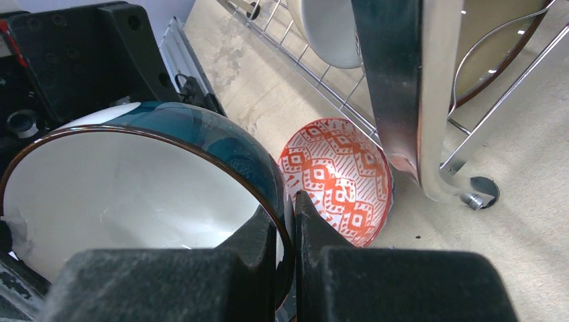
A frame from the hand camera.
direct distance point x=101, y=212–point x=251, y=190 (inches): 3.7
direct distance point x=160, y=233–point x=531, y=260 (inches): 9.0
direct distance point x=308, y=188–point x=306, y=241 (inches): 8.3
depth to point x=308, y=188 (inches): 11.5
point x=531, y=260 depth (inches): 7.3
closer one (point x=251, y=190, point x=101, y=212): point x=251, y=190
